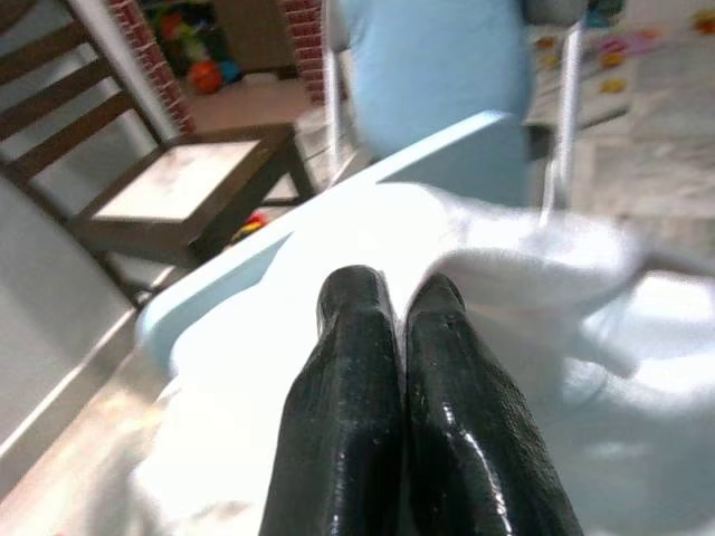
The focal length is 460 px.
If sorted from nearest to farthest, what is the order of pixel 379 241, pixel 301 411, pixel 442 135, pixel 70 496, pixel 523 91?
pixel 301 411 < pixel 379 241 < pixel 442 135 < pixel 523 91 < pixel 70 496

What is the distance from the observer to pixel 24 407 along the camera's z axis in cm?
98.3

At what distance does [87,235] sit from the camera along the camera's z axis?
882 millimetres

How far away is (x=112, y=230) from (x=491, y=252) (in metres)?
0.907

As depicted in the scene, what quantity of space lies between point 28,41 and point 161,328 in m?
0.935

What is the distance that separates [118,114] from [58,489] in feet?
2.720

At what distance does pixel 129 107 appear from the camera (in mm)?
1053

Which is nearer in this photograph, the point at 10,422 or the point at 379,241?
the point at 379,241

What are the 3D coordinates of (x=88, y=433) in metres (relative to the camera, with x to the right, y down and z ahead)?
(-0.621, 0.379, 1.026)

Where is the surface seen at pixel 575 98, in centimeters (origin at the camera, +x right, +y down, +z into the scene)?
(34.1, -26.9, 71.5)

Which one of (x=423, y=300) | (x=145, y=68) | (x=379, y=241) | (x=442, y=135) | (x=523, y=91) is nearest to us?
(x=423, y=300)

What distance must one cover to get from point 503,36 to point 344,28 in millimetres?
276

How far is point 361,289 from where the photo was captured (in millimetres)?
80

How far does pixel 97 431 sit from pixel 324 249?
45.13 inches

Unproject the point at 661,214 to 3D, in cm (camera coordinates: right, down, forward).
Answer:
(72.6, -12.8, 108.6)

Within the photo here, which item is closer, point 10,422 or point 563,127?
point 563,127

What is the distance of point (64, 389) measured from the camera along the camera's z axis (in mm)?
1034

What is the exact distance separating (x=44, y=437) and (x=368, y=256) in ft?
3.967

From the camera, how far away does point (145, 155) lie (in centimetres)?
106.0

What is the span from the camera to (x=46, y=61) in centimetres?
92.0

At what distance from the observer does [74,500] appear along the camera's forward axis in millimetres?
918

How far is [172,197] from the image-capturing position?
0.881 meters
